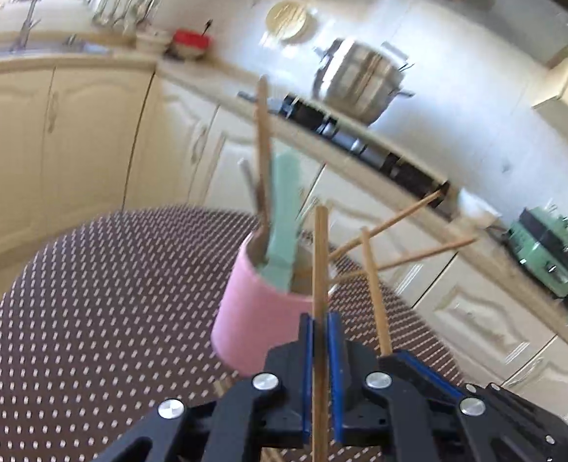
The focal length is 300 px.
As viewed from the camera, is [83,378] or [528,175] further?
[528,175]

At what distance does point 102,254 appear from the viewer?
299 millimetres

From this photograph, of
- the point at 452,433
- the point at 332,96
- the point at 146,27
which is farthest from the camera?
the point at 146,27

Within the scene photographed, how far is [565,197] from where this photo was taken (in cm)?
86.4

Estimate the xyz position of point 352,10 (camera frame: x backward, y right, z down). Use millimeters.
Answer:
(-1124, 287, -1041)

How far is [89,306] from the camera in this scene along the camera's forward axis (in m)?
0.24

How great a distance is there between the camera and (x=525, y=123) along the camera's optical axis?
889 millimetres

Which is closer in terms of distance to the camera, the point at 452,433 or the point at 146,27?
the point at 452,433

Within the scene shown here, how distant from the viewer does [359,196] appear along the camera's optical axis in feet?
2.49

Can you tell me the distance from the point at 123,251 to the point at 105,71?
3.027 feet

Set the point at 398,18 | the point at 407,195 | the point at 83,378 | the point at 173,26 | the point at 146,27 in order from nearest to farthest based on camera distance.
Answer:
1. the point at 83,378
2. the point at 407,195
3. the point at 398,18
4. the point at 146,27
5. the point at 173,26

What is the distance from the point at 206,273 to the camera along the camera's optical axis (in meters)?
0.35

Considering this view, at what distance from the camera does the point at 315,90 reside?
3.173ft

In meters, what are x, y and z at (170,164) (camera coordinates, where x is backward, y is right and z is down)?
(-1.095, -0.439, -0.256)

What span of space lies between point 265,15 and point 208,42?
1.205 feet

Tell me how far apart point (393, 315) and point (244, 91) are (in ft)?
3.16

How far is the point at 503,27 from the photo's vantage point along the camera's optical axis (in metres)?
0.76

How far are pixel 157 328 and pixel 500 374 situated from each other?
3.058 feet

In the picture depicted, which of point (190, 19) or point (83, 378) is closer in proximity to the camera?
point (83, 378)

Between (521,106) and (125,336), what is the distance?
1.41m

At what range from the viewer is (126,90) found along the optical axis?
0.98 m

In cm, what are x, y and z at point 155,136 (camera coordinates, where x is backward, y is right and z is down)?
(-110.1, -52.1, -37.8)

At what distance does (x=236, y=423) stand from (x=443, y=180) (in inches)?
33.83
